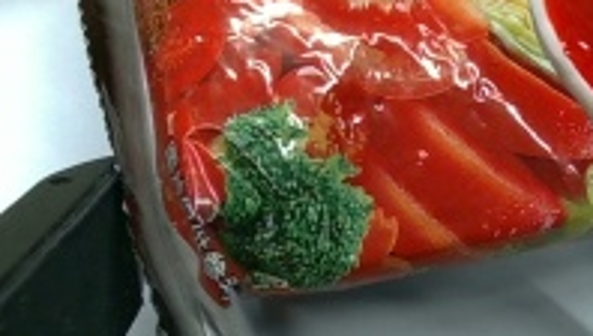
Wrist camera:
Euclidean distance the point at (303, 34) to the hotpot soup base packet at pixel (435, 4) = 2.2 cm
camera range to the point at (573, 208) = 9.2 cm
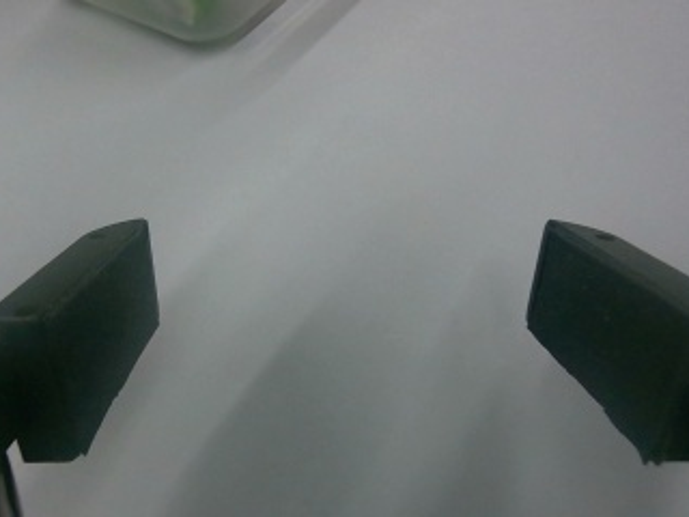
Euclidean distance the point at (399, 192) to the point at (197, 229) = 6.5 cm
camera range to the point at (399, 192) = 14.8 cm
